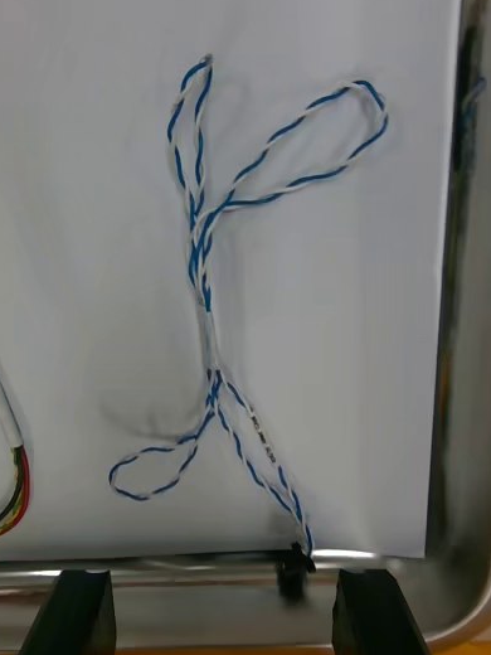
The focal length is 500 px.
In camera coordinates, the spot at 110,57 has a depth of 13 centimetres.
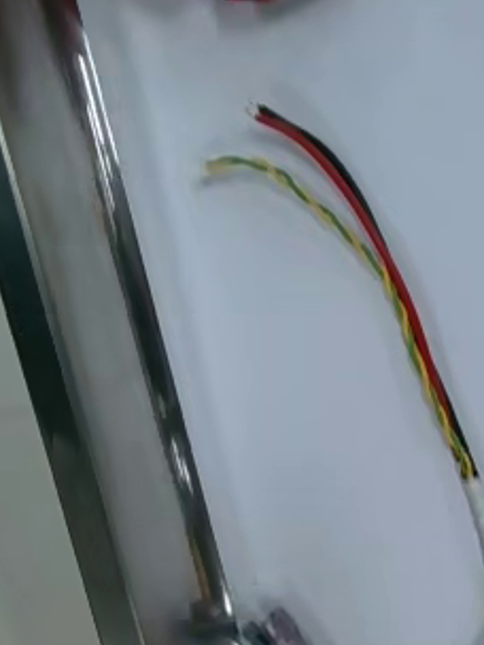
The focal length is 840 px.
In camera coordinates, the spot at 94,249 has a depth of 21 centimetres.
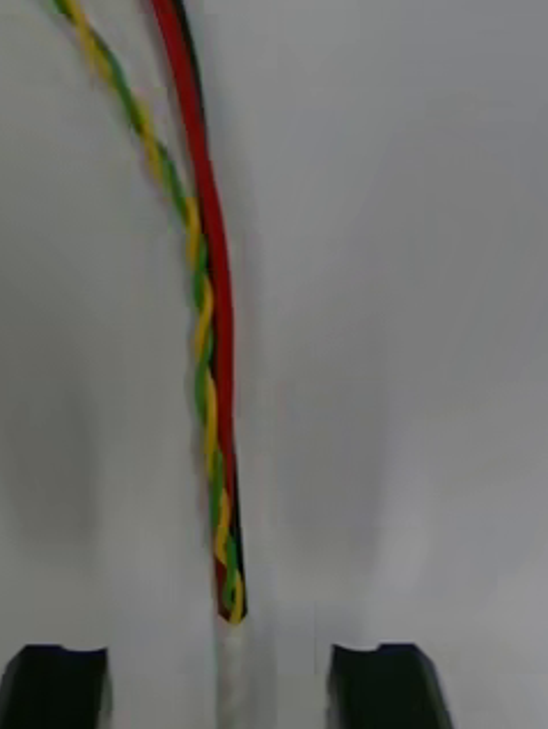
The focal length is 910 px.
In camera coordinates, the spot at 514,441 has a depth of 11 centimetres.
